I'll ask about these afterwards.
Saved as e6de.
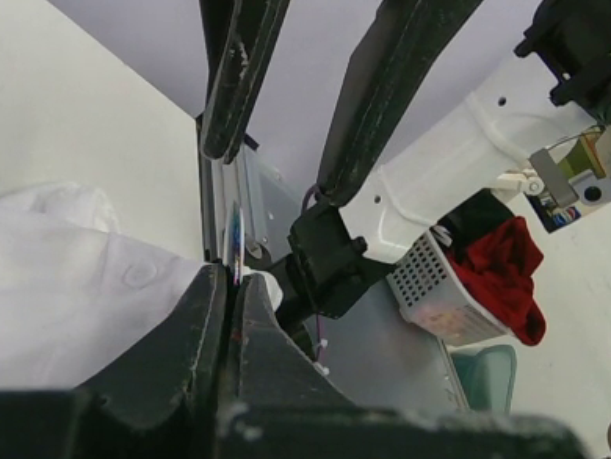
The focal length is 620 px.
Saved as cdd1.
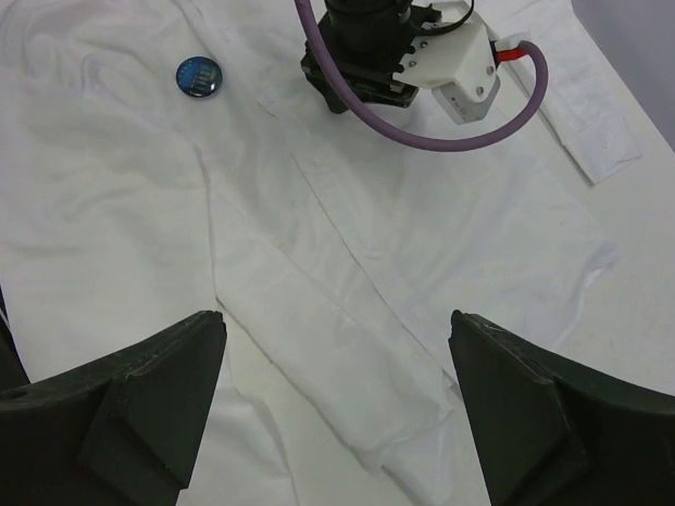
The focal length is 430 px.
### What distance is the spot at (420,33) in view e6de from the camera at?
14.4 centimeters

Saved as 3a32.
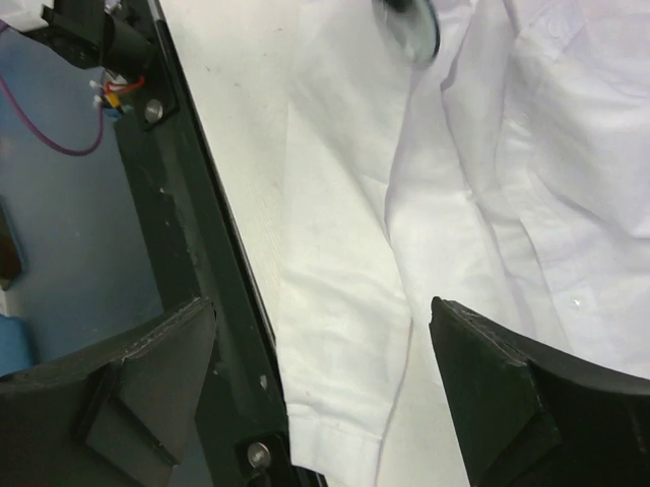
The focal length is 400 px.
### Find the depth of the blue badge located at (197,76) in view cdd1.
41.1 centimeters

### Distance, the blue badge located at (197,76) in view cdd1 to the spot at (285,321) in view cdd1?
25.0 centimeters

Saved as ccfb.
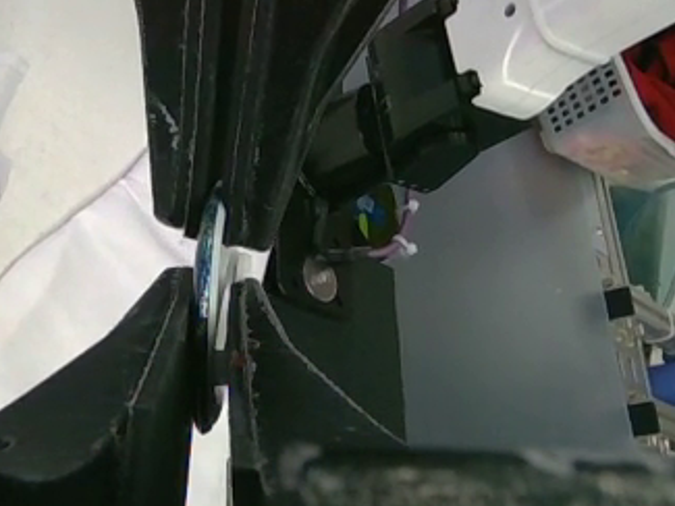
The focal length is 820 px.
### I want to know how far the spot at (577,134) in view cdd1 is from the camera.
50.4 centimeters

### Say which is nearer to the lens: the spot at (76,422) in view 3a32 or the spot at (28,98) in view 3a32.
the spot at (76,422) in view 3a32

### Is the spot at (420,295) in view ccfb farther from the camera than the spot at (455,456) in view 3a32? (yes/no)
yes

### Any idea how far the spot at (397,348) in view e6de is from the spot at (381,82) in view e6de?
75.7 centimeters

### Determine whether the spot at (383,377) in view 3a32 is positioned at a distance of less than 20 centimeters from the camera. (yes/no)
no

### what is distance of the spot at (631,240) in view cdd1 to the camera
49.1 centimeters

